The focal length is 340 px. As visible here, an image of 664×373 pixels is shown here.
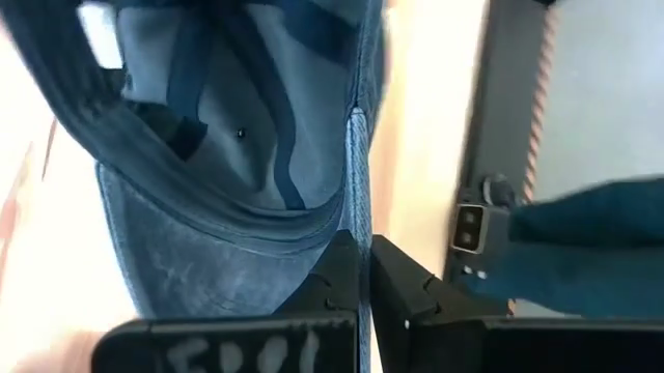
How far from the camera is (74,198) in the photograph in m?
0.272

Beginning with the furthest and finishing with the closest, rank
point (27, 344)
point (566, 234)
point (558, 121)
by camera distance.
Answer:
point (558, 121) → point (566, 234) → point (27, 344)

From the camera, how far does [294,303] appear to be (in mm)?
63

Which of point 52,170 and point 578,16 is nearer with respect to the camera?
point 52,170

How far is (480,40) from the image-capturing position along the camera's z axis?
0.351 m

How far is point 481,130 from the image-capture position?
0.347 metres

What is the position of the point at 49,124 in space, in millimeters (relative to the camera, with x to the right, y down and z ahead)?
(-232, -53, 270)

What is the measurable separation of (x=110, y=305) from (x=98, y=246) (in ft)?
0.165

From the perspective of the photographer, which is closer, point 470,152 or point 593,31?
point 470,152

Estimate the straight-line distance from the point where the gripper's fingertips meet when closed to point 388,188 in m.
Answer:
0.222

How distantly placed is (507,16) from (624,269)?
652 millimetres

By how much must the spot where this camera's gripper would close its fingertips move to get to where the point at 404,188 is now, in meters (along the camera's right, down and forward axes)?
(0.058, -0.021, 0.220)

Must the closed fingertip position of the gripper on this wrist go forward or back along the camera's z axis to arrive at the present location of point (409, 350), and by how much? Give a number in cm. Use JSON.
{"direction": "back", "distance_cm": 4.6}

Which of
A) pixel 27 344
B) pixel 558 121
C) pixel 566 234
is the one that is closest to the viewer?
pixel 27 344

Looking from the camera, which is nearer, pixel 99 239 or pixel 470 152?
pixel 99 239

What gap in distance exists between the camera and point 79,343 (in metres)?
0.271

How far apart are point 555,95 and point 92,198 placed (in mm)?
1571

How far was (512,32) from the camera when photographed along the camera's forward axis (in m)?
0.356

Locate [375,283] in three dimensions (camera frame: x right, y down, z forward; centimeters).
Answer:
(1.0, 2.4, 8.6)

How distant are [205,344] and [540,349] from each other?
36 mm

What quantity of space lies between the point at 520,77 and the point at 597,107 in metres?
1.368

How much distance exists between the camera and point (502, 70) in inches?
13.88

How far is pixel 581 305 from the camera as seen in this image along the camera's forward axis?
76.4 centimetres

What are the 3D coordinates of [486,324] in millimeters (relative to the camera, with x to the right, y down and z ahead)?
(18, 16, 39)

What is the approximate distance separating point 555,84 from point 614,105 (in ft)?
0.965

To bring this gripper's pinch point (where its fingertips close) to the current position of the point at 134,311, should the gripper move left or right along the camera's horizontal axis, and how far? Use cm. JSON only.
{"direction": "left", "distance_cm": 17.9}

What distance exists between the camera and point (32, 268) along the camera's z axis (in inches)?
10.45
